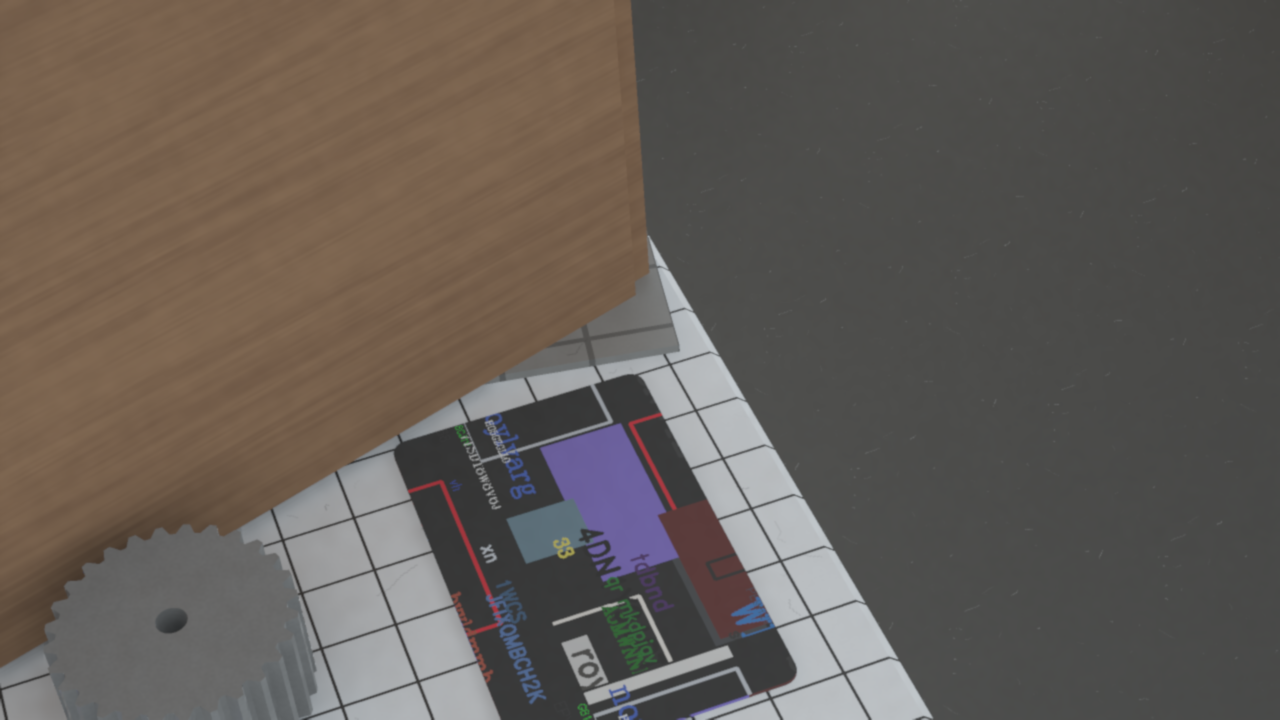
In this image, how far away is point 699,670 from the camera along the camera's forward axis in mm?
419

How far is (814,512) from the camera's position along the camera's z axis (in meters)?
1.686

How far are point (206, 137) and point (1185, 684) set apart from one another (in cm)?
127.7

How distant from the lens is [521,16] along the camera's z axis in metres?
0.422

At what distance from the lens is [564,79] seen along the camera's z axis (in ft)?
1.439

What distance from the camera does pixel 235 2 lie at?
0.377 m

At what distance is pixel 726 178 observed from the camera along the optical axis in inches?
77.18

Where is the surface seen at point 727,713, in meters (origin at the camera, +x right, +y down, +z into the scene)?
(0.016, 0.064, 0.413)

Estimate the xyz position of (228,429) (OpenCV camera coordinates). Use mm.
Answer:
(-78, 13, 431)

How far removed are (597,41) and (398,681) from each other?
0.127 metres

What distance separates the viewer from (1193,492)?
5.511 feet

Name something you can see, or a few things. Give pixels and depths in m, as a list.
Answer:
- card (590, 562): 0.439 m

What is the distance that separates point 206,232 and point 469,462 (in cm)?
8.4

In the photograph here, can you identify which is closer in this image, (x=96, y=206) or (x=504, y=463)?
(x=96, y=206)

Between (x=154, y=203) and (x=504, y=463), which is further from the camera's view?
(x=504, y=463)

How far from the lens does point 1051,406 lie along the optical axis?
1.749 metres

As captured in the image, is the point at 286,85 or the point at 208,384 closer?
the point at 286,85

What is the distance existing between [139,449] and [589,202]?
0.105 m
